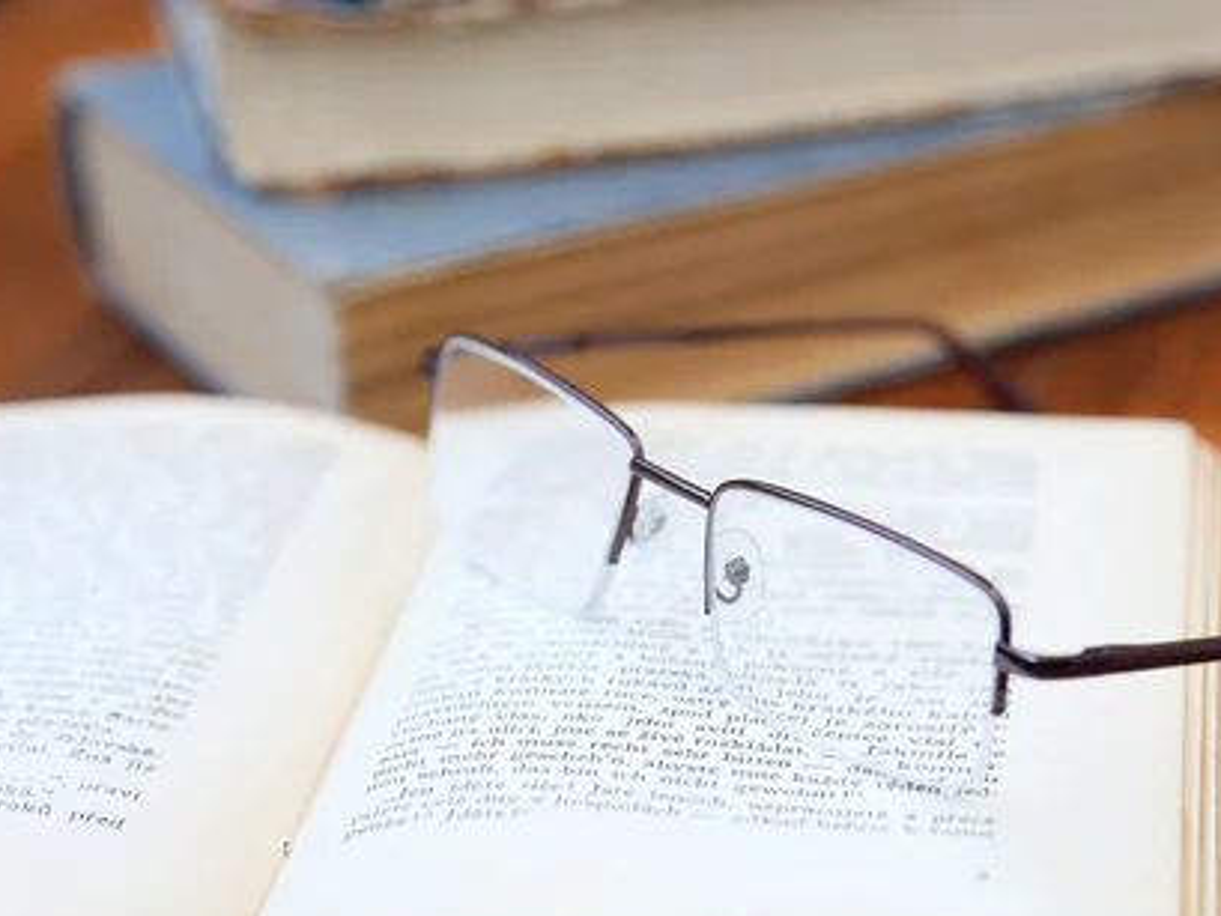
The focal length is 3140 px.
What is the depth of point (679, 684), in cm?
40.1
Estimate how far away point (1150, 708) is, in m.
0.393
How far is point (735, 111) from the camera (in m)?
0.511
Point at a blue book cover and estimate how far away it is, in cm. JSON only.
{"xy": [550, 216], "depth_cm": 49.0}
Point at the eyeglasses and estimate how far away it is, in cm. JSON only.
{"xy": [816, 562], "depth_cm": 42.2}
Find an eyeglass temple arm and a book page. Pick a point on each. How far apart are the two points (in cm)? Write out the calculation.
Eyeglass temple arm: pixel (780, 329), depth ≈ 49.3 cm
Book page: pixel (741, 807), depth ≈ 38.0 cm
Difference across the image ≈ 6.7 cm
Depth difference = 49.3 − 38.0 = 11.3 cm
Straight-line distance = √(difference across the image² + depth difference²) = √(6.7² + 11.3²) = 13.1 cm
